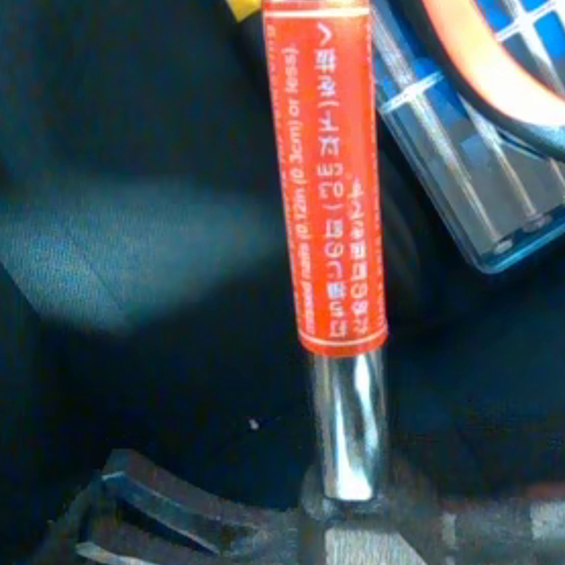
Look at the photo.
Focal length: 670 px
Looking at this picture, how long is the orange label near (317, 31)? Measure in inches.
~1.4 inches
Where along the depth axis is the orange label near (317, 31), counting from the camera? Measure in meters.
~0.059 meters
